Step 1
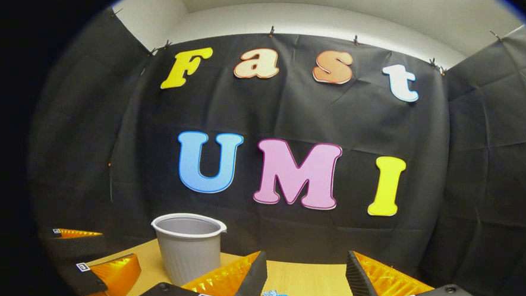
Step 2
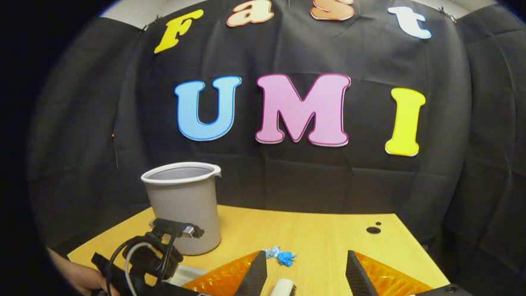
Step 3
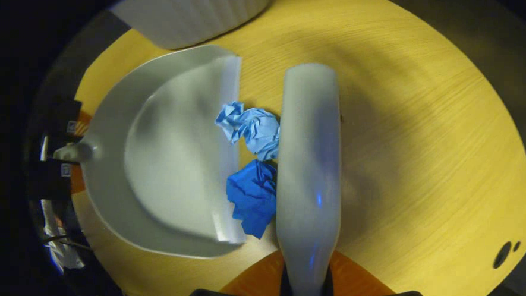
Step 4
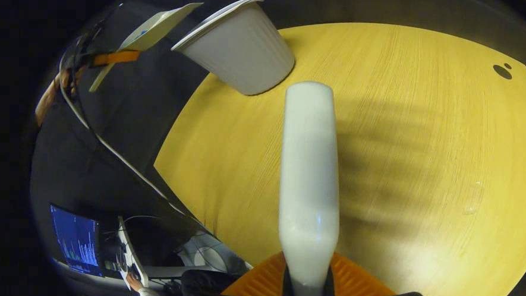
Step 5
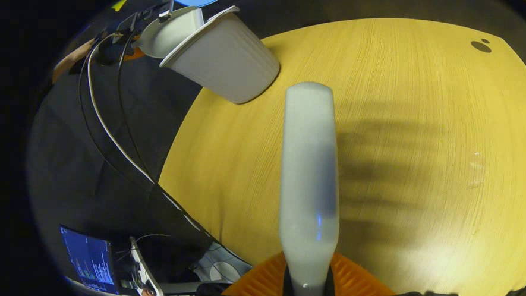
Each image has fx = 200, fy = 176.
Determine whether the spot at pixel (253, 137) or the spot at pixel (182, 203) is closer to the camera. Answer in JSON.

{"result": "spot at pixel (253, 137)"}

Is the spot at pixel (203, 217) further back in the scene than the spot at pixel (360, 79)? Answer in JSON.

{"result": true}

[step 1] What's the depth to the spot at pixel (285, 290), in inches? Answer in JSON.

{"result_in": 17.4}

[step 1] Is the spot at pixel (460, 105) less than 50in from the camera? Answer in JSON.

{"result": true}

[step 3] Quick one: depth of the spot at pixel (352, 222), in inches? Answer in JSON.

{"result_in": 5.0}

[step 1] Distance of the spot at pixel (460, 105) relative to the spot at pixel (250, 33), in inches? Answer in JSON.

{"result_in": 50.0}

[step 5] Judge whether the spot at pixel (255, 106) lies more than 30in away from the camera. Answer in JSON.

{"result": false}

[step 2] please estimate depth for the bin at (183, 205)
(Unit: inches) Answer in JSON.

{"result_in": 15.0}

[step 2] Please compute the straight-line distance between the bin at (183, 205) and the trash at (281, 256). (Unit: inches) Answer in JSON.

{"result_in": 10.6}

